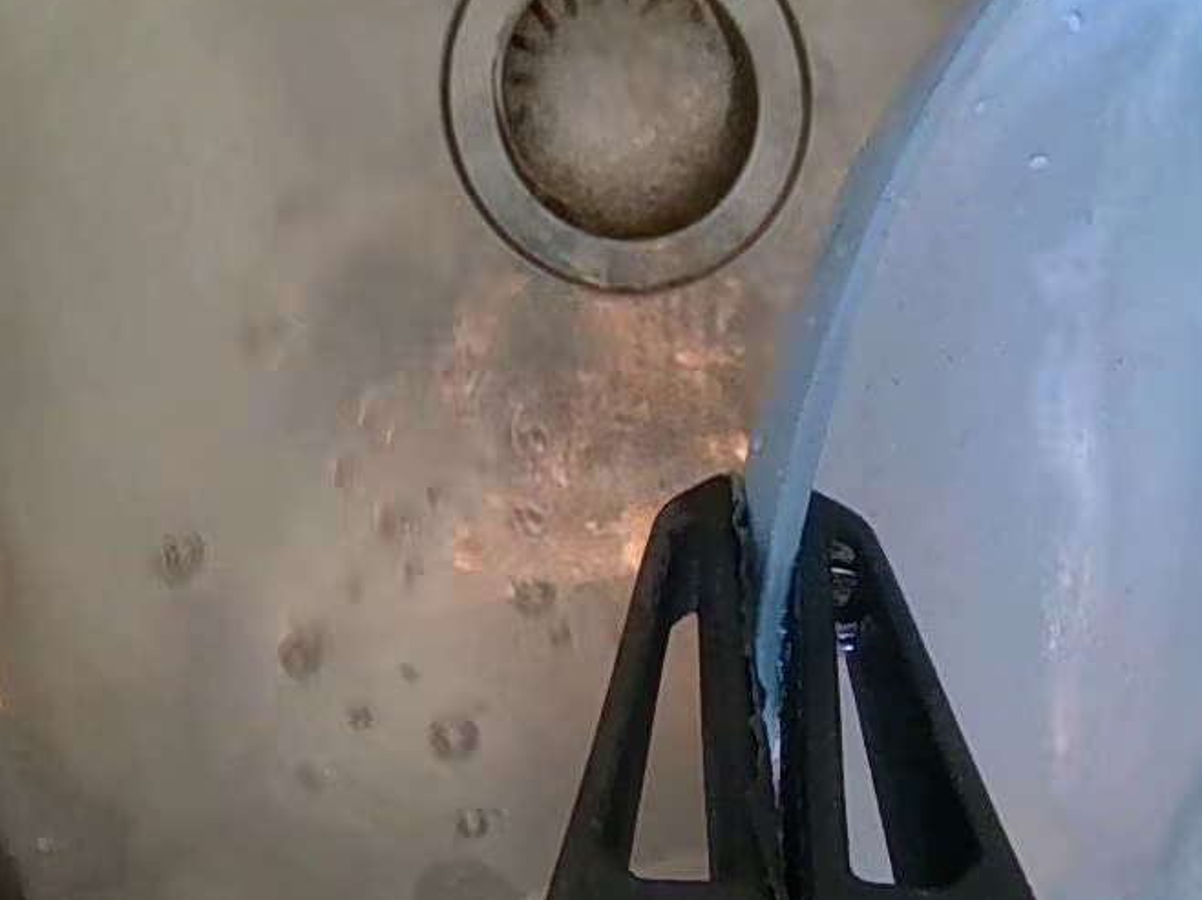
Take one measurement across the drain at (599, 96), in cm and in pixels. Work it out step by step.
Real size ≈ 11.6 cm
Edges: (444, 96), (806, 96)
Size in the image = 806 − 444 = 362 px
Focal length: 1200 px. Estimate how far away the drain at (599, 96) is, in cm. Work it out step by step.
Depth = focal length × real size ÷ size in the image = 1200 × 11.6 ÷ 362 = 38.5 cm
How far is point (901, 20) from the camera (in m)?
0.388
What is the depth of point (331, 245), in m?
0.364
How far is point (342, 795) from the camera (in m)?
0.401
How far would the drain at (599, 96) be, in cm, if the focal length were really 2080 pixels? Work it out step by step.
Depth = focal length × real size ÷ size in the image = 2080 × 11.6 ÷ 362 = 66.7 cm
